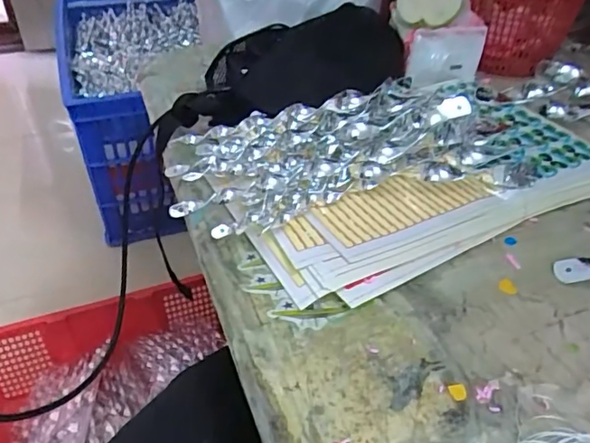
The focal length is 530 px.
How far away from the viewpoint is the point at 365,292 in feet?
1.331

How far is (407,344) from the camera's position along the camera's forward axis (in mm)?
376

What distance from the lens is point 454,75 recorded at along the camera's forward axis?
2.251 feet

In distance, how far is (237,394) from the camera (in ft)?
1.362

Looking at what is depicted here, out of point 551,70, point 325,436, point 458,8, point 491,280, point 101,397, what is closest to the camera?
point 325,436

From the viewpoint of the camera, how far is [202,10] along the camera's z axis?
86.9cm

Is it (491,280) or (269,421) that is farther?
(491,280)

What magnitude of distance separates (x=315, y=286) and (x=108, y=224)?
3.565ft

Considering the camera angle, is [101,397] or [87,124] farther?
[87,124]

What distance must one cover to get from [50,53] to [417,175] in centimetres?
230.9

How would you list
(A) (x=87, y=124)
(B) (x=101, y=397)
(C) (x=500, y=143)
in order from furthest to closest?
(A) (x=87, y=124) > (B) (x=101, y=397) > (C) (x=500, y=143)

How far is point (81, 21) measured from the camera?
1679mm

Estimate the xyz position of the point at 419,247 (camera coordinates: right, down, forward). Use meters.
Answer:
(0.103, 0.021, 0.439)

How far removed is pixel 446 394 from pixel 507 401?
0.123ft

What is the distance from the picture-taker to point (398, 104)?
1.858 ft

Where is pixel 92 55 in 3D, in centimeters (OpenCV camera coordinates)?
(-55.3, -45.3, 145.8)

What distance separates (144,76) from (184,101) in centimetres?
19.0

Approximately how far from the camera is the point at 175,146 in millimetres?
540

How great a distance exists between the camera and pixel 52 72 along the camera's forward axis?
2.402m

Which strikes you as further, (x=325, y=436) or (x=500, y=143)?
(x=500, y=143)

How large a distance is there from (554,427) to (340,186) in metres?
0.250

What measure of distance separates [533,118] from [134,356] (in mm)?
769

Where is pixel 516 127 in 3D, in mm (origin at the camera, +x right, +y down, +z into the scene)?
(248, -106, 598)
